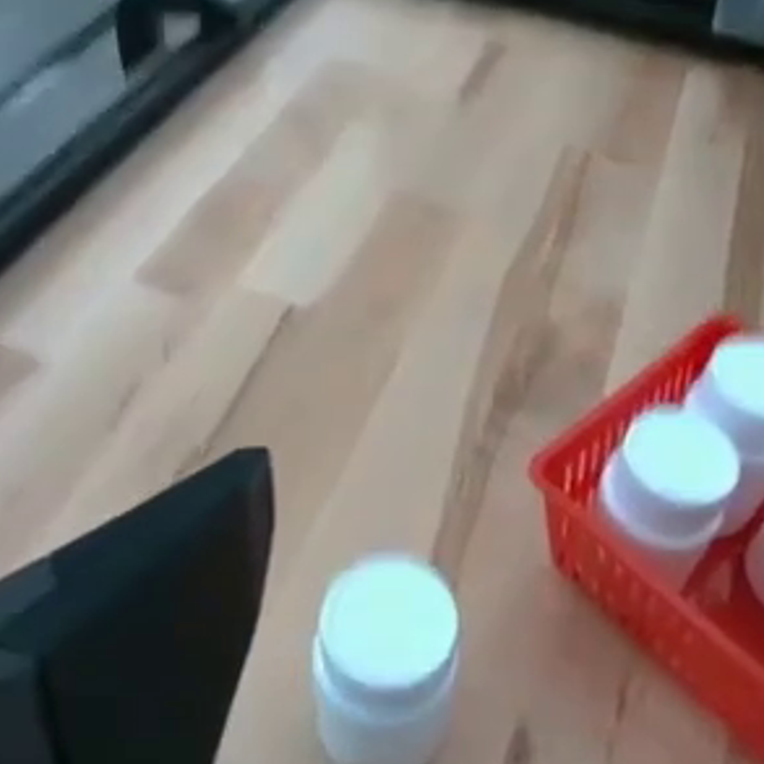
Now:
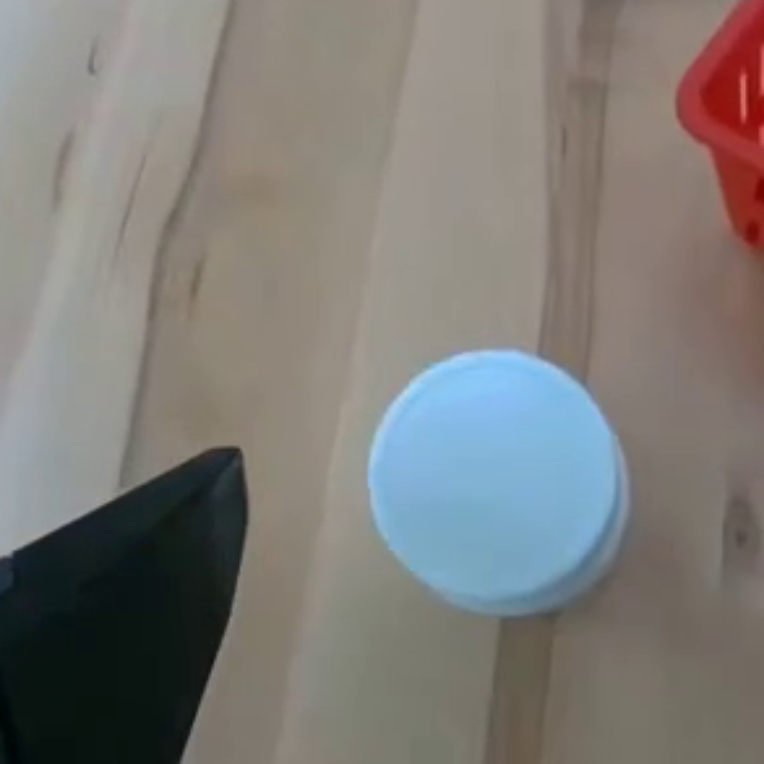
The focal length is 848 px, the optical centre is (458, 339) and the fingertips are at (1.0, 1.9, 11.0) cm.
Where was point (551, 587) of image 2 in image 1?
[409, 689]
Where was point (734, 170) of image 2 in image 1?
[554, 512]
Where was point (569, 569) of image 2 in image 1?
[422, 679]
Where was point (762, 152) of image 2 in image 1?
[572, 505]
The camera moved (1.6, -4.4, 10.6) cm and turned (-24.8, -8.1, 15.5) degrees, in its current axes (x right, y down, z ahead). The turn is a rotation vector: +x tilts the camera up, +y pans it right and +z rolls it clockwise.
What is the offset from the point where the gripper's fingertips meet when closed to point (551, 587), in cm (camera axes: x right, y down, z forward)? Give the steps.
In image 1: (409, 689)
Lens distortion: small
Corrected for the turn = (409, 689) rotated by (24.8, 8.1, -15.5) degrees = (570, 293)
Disparity in y = 293 - 587 = -294 px
Pixels from centre = 293 - 339 = -46 px
Depth = (focal length * move down - pixels from centre * move ahead) / disparity = (848 * (-4.4) - (-46) * 10.6) / (-294) = (-3731.2 - (-487.6)) / (-294) = -3243.6 / (-294) = 11.0 cm
Right of the camera = (x - centre x) * depth / focal length = (551 - 458) * 11.0 / 848 = 1.2 cm
Down from the camera = (y - centre y) * depth / focal length = (587 - 339) * 11.0 / 848 = 3.2 cm
From the fingertips = (right, down, depth) - fingertips = (1.2, 3.2, 11.0) - (1.0, 1.9, 11.0) = (0.2, 1.3, 0.0) cm
Would the fingertips close on that exact spot? maybe
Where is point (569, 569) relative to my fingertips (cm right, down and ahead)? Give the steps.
In image 1: (422, 679)
Lens distortion: small
Corrected for the turn = (422, 679) rotated by (24.8, 8.1, -15.5) degrees = (580, 282)
Disparity in y = 282 - 569 = -287 px
Pixels from centre = 282 - 339 = -57 px
Depth = (focal length * move down - pixels from centre * move ahead) / disparity = (848 * (-4.4) - (-57) * 10.6) / (-287) = (-3731.2 - (-604.2)) / (-287) = -3127 / (-287) = 10.9 cm
Right of the camera = (x - centre x) * depth / focal length = (569 - 458) * 10.9 / 848 = 1.4 cm
Down from the camera = (y - centre y) * depth / focal length = (569 - 339) * 10.9 / 848 = 3.0 cm
From the fingertips = (right, down, depth) - fingertips = (1.4, 3.0, 10.9) - (1.0, 1.9, 11.0) = (0.4, 1.1, -0.1) cm
Would the fingertips close on that exact spot? yes
